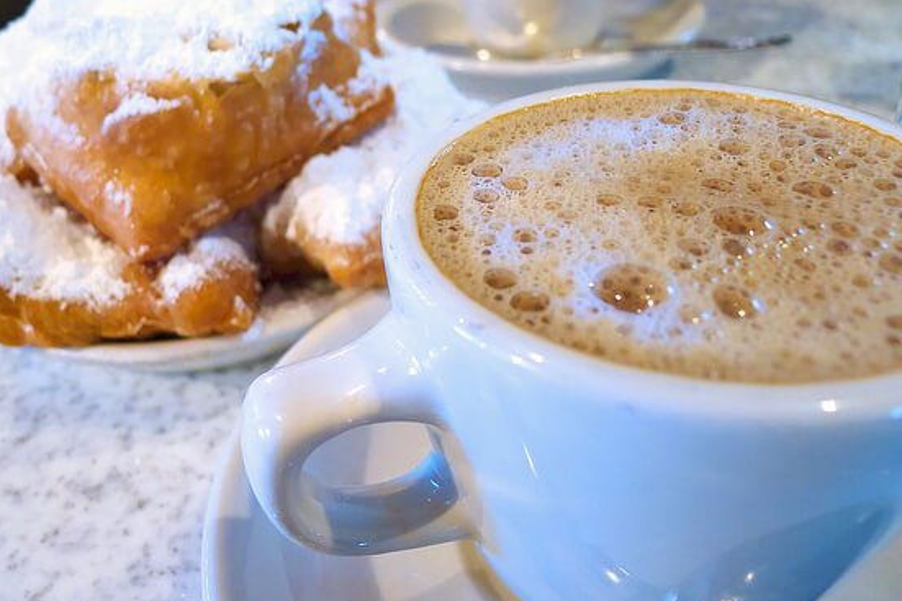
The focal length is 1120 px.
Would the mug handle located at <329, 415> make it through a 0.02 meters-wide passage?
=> no
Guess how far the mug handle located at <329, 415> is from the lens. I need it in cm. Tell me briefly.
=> The mug handle located at <329, 415> sits 19.1 centimeters from the camera.
